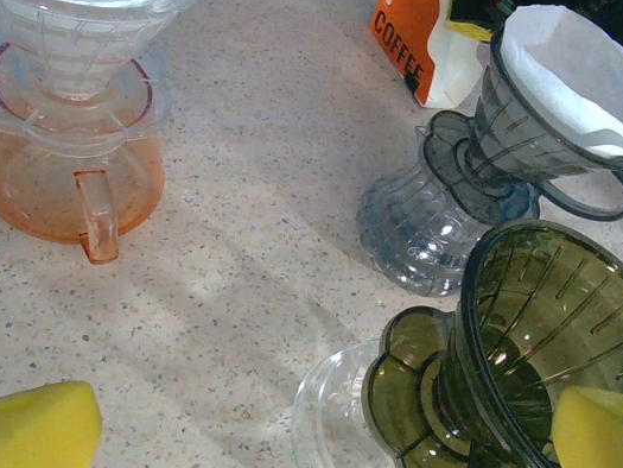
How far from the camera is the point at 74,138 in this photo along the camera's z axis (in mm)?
212

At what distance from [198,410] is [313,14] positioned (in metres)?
0.427

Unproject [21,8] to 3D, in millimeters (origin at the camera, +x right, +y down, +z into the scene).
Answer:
(-95, -74, 153)

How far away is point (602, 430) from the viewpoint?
0.077 meters

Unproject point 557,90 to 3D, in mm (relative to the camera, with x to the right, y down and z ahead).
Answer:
(114, -66, 212)

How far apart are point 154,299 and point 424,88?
1.140 feet

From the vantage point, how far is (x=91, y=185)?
0.226m

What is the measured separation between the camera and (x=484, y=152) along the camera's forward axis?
27.3cm

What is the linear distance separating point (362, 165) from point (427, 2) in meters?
0.183

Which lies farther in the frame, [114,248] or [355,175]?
[355,175]

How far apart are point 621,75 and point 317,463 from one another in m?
0.286

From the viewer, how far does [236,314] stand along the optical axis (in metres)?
0.297

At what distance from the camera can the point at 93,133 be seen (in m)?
0.218

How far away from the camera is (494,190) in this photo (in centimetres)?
29.6

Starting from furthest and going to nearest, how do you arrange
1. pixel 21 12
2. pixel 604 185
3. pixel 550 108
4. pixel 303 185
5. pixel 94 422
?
pixel 604 185
pixel 303 185
pixel 550 108
pixel 21 12
pixel 94 422

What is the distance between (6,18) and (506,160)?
24.1cm

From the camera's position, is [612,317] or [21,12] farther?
[612,317]

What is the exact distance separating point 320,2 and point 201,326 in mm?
409

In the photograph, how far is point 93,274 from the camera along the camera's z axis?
277 mm

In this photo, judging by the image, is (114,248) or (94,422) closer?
(94,422)

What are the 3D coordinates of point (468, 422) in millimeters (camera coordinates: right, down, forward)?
(53, 63, 153)

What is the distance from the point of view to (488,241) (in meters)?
0.161

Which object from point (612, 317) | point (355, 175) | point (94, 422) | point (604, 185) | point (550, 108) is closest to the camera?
point (94, 422)
